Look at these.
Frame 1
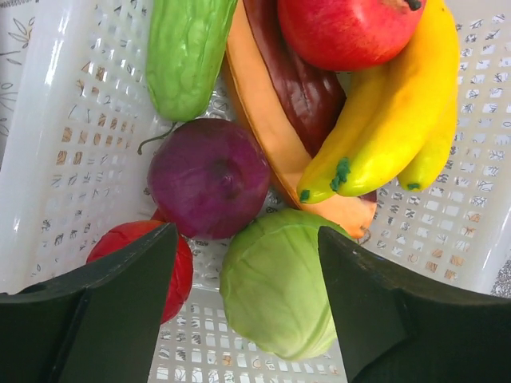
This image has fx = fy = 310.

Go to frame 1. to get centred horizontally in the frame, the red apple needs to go left.
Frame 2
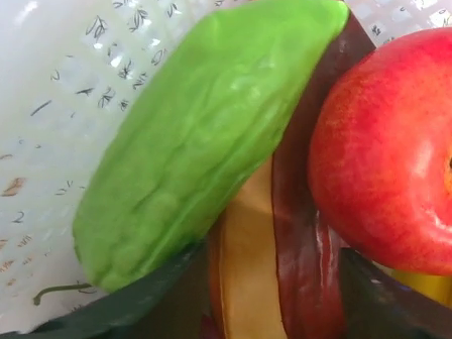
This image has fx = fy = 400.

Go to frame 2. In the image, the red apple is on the right.
